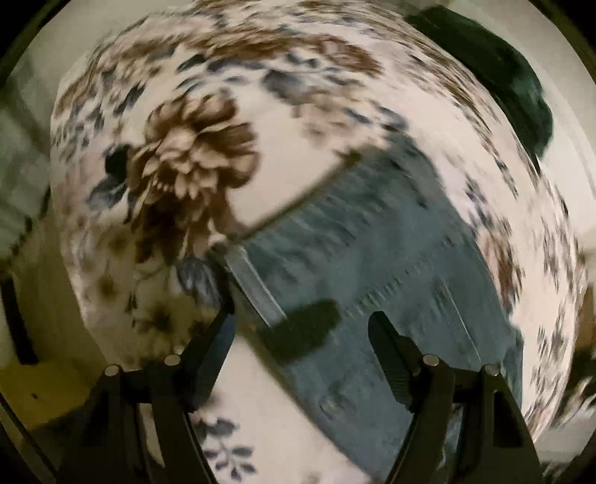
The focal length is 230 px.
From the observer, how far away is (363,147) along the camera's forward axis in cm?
18.7

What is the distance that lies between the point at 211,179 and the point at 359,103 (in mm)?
175

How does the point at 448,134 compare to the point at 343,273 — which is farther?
the point at 448,134

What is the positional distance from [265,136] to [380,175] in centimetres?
9.9

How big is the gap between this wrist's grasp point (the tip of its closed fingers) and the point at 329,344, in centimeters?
3.7

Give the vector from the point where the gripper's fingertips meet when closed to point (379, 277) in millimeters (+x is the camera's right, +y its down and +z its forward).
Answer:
(58, -16, 21)

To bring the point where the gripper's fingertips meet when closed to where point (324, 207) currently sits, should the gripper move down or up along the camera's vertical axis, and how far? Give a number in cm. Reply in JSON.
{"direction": "up", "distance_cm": 6.5}

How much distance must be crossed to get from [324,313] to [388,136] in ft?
0.599

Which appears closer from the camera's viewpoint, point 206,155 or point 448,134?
point 206,155

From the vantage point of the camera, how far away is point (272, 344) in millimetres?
138

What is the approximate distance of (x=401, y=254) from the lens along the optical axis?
0.154 m

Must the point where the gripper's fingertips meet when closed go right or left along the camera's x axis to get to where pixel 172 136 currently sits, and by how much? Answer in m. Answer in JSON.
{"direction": "left", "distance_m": 0.112}

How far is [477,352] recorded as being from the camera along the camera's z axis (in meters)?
0.154

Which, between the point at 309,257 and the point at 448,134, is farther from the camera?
the point at 448,134

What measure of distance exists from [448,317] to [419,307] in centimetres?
3.7

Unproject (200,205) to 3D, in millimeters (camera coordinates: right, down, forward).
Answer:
(-74, -35, 161)

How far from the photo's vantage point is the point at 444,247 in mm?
159

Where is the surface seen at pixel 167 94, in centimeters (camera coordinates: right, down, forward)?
(-13.7, -16.5, 16.6)

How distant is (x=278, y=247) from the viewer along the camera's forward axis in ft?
0.479

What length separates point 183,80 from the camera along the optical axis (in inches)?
6.71

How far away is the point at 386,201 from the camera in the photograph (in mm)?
154

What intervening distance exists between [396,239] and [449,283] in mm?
67

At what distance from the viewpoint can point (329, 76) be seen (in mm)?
204

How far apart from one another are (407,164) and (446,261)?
86 millimetres

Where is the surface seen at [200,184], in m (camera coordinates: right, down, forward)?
(-0.076, -0.052, 0.161)
